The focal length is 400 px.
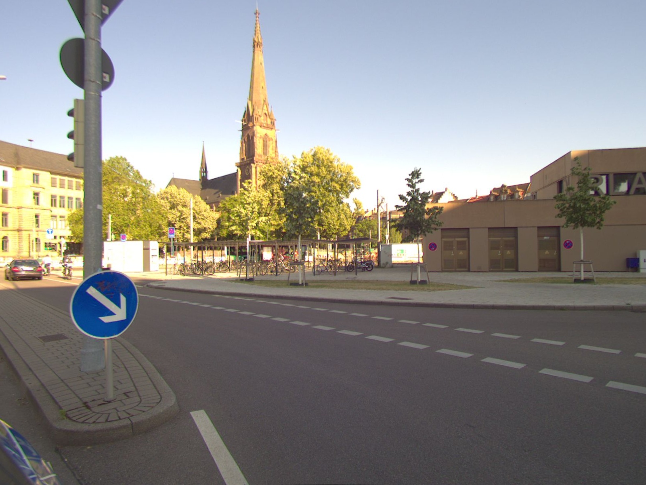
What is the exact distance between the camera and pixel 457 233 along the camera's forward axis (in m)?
26.8

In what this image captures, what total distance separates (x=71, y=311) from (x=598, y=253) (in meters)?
27.5

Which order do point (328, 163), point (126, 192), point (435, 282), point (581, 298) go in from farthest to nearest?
1. point (126, 192)
2. point (328, 163)
3. point (435, 282)
4. point (581, 298)

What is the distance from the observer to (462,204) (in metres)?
26.4

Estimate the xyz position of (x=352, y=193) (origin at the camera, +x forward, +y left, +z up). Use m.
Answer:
(73.50, -5.51, 8.75)

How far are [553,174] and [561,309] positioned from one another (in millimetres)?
21765

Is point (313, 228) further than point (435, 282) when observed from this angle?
No

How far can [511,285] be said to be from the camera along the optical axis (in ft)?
57.9

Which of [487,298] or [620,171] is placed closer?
[487,298]

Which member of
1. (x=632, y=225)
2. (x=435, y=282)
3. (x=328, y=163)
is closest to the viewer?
(x=435, y=282)

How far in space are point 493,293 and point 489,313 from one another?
5.10 meters

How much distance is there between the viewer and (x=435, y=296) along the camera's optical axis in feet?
44.6

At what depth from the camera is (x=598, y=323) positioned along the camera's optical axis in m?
8.00

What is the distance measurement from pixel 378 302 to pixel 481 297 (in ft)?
13.0

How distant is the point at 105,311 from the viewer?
1092cm

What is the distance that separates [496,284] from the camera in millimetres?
18934

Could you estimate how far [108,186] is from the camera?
80.2m

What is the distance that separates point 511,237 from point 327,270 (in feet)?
41.1

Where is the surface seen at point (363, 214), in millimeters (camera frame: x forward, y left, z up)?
(74497, -7515, 5044)

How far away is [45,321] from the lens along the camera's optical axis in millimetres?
8570

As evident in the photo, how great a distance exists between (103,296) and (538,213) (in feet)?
80.5

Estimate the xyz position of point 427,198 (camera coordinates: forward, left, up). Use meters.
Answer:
(20.27, -5.31, 2.17)

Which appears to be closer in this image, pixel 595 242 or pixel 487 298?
pixel 487 298
